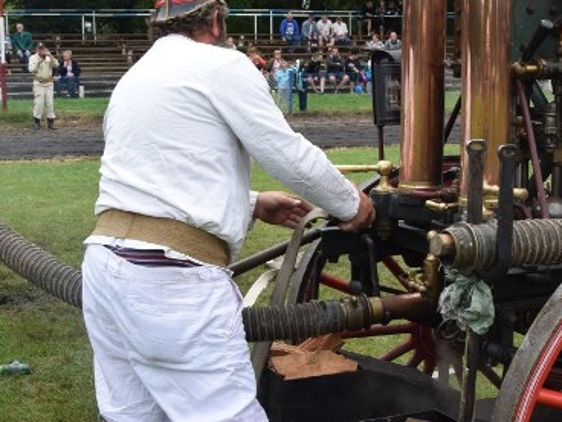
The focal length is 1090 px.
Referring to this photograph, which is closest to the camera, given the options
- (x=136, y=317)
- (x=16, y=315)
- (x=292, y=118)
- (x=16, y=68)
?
(x=136, y=317)

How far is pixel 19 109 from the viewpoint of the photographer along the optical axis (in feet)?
75.3

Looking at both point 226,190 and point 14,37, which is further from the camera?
point 14,37

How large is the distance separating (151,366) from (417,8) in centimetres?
138

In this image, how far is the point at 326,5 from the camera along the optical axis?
36.7 m

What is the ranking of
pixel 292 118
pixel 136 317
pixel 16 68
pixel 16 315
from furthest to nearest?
pixel 16 68 > pixel 292 118 > pixel 16 315 > pixel 136 317

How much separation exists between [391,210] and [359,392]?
643 mm

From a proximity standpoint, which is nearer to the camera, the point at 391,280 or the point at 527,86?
the point at 527,86

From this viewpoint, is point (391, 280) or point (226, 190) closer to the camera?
point (226, 190)

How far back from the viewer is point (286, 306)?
335cm

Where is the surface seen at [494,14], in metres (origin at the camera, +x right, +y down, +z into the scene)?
(0.63, -0.58, 3.19)

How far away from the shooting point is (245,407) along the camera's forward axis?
3.18 metres

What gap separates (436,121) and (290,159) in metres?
0.63

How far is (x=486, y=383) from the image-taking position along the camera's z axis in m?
5.46

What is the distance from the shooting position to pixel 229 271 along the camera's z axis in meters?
3.32

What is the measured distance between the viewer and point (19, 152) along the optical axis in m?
16.4

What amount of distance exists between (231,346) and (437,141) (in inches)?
38.5

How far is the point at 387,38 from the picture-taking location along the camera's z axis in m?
28.8

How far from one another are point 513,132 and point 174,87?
1.07m

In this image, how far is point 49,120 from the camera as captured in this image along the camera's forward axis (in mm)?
20606

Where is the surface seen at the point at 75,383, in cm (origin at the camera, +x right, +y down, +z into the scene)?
(-101, 86, 555)

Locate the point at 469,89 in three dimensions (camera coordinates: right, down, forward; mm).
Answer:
(565, -364, 3239)

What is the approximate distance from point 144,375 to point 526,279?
115 cm
